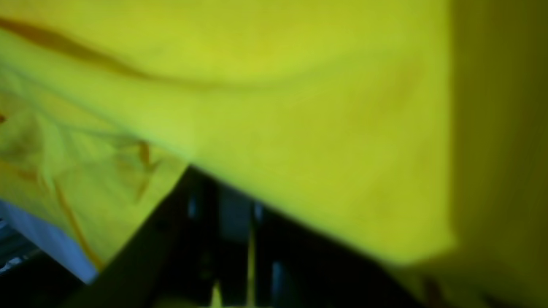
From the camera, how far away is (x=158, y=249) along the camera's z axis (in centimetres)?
7.3

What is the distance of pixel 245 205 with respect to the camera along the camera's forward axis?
91 millimetres

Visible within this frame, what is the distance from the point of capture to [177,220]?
8.1cm

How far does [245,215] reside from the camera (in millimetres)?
91

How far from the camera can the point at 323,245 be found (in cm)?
7.9

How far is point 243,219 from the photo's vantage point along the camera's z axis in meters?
0.091

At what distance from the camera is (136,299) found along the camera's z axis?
61 mm
